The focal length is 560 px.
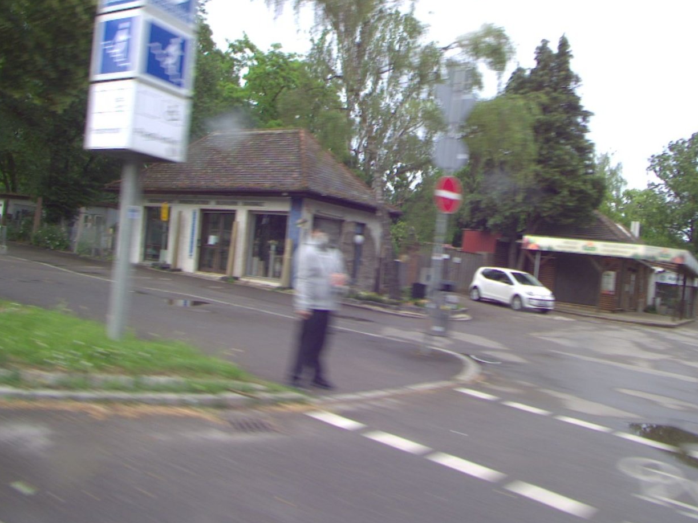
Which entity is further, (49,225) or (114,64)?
(49,225)

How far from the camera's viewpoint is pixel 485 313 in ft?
61.3

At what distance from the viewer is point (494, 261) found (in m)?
26.3

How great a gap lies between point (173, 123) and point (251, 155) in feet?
52.9

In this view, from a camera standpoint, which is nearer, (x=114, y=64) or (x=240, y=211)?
(x=114, y=64)

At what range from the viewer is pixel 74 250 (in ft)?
84.0

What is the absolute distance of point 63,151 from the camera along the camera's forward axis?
25.7 meters

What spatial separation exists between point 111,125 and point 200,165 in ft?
57.6

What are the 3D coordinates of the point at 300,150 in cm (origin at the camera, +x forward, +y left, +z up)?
(2110, 174, 398)

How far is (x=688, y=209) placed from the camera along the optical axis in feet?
166

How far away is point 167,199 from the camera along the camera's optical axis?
2298 centimetres

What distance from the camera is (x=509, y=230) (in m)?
25.8

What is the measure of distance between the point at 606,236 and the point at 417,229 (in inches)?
498

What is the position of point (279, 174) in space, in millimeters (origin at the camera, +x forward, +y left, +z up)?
(20199, 2421, 2978)

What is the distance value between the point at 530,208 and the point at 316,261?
820 inches

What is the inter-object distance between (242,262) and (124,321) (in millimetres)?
14188

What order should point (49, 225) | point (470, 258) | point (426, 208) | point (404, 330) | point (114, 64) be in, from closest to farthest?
point (114, 64), point (404, 330), point (426, 208), point (470, 258), point (49, 225)

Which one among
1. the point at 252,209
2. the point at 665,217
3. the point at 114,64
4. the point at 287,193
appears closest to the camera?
the point at 114,64

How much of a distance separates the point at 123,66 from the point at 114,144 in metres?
0.80

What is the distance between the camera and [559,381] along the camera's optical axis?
28.2ft

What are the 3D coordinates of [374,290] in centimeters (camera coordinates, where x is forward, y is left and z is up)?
(1981, -95, -99)

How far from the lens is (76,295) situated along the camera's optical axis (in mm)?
11182
